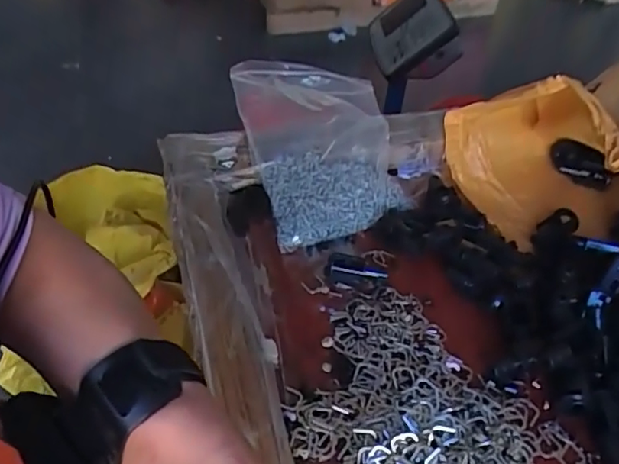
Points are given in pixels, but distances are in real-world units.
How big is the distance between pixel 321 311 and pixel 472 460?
0.554 ft

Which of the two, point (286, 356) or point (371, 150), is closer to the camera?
point (286, 356)

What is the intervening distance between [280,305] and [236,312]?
0.145ft

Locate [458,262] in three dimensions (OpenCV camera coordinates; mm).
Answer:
(135, 27, 514)

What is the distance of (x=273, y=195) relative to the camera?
1.867ft

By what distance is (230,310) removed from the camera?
463 millimetres

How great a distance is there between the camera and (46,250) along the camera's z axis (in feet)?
0.953

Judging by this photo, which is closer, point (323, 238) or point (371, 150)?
point (323, 238)

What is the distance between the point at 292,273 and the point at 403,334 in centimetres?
11.8

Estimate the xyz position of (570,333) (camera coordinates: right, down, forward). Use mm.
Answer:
(201, 78, 435)

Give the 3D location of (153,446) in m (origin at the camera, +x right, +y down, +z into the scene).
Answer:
(-0.067, 0.092, 0.242)

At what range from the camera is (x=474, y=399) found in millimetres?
418

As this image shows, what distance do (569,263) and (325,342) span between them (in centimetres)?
21.1

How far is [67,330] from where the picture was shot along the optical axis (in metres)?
0.268

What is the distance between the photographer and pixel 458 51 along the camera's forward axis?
118.8 centimetres

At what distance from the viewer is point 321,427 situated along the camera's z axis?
0.396m

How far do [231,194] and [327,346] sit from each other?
0.214m

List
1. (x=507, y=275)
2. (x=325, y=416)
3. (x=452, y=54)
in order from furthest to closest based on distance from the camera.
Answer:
1. (x=452, y=54)
2. (x=507, y=275)
3. (x=325, y=416)

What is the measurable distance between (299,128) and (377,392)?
1.120ft

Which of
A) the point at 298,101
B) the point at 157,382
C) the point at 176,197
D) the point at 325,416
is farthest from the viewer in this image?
the point at 298,101

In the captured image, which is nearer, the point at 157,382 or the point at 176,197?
the point at 157,382

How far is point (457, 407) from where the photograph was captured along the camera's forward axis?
0.407 meters

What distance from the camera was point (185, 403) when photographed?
248mm
